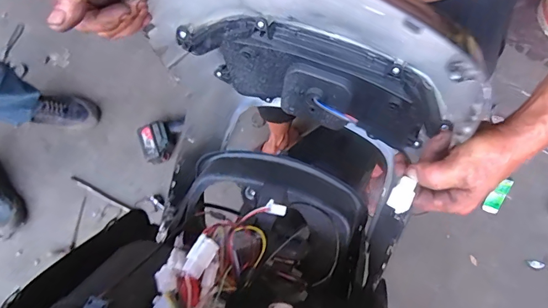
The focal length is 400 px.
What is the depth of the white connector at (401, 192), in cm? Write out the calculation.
Edge pixels: (410, 177), (395, 213)
Real size ≈ 3.7 cm
Size in pixels = √((410 - 395)² + (213 - 177)²) = 39 px
Depth = focal length · real size / size in pixels = 400 · 3.7 / 39 = 37.9 cm
